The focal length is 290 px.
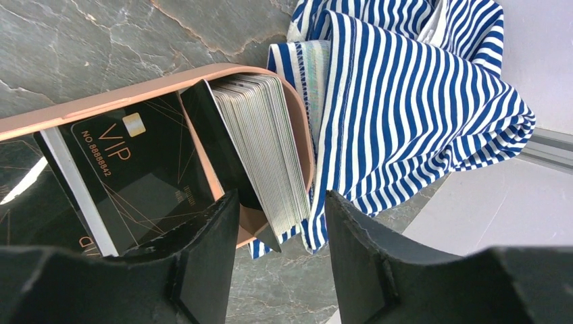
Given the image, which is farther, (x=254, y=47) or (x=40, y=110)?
(x=254, y=47)

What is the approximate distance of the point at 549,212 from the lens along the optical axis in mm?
295

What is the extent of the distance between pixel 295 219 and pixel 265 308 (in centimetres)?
15.0

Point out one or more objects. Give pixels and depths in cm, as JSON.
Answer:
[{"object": "dark VIP card", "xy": [135, 175], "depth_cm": 15.7}, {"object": "blue-white striped cloth", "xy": [405, 88], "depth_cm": 20.7}, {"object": "pink case", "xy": [135, 94], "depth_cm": 12.4}]

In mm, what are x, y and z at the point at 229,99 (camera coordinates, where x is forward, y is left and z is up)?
(127, 24, 28)

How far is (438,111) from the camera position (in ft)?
0.71

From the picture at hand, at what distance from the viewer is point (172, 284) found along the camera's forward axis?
5.9 centimetres

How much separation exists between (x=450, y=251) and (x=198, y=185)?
0.29 m

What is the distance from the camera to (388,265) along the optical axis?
0.06 m

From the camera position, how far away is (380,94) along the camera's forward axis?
0.20 meters

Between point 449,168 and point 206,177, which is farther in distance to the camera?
point 449,168

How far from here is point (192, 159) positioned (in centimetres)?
17.5

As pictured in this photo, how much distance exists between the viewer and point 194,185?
0.18m

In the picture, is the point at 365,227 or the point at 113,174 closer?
the point at 365,227

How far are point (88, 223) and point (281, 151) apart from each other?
10.7 cm

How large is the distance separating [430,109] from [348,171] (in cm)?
7.8

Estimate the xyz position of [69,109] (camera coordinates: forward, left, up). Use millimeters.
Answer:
(123, 91, 23)

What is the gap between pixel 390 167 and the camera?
238 millimetres
